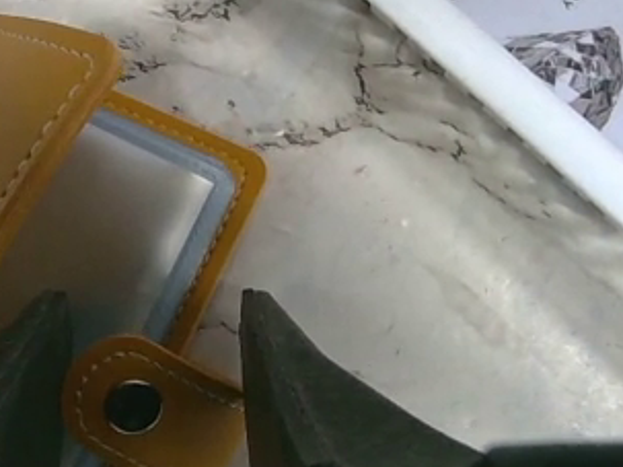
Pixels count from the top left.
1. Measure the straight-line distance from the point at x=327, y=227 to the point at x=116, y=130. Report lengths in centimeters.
~4.6 cm.
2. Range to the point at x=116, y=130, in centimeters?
~15.2 cm.
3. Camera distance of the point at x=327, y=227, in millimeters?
~163 mm.
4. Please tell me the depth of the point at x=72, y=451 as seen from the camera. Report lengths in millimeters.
~139 mm.
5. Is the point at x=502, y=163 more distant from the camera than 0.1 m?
Yep.
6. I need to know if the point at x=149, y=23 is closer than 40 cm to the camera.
Yep.
